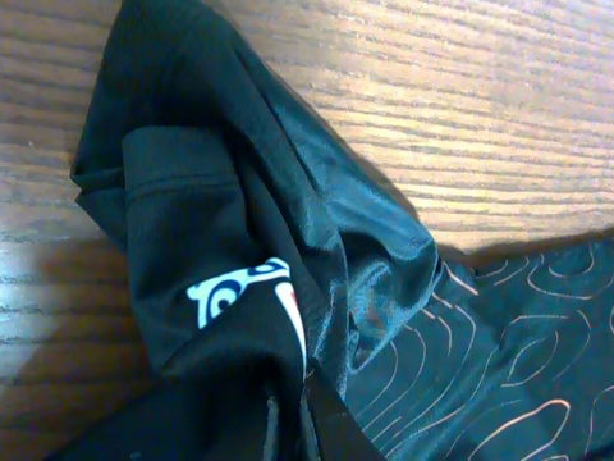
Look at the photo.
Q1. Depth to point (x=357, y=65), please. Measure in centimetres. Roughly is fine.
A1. 16

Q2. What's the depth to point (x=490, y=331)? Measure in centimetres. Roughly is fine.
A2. 22

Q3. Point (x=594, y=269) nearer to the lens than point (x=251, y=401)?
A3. No

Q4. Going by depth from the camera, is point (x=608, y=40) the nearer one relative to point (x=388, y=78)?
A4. No

